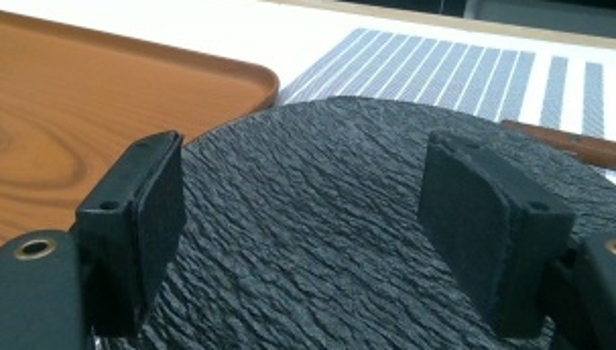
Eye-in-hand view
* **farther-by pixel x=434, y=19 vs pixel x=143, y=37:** 0.096 m.
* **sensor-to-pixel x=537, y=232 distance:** 0.075 m.
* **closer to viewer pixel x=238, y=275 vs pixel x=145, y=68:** Pixel x=238, y=275.
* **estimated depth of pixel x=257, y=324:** 0.153 m.
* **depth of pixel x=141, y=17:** 0.447 m.
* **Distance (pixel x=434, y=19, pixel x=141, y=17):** 0.320 m.
